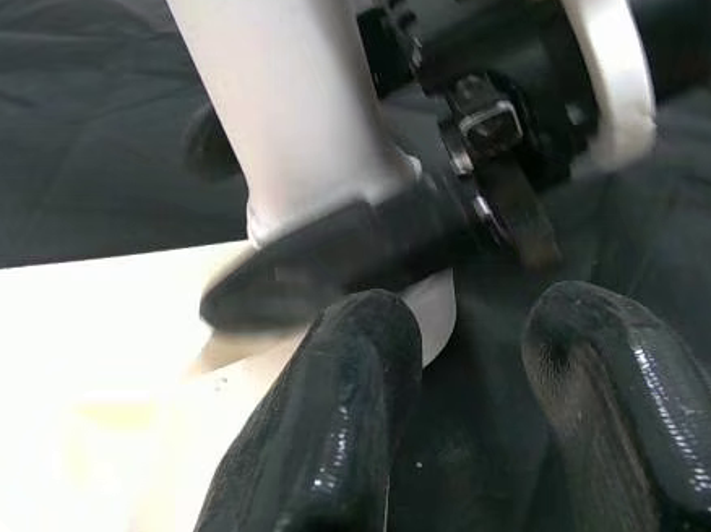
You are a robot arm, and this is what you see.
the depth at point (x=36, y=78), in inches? Close to 16.0 in.
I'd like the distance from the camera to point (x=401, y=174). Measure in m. I'd estimate 0.174 m.
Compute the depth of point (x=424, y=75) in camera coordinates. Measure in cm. The depth is 14.9 cm.
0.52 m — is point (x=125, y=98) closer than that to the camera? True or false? True
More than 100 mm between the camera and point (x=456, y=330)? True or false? True
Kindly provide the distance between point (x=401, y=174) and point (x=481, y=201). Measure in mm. About 31 mm.
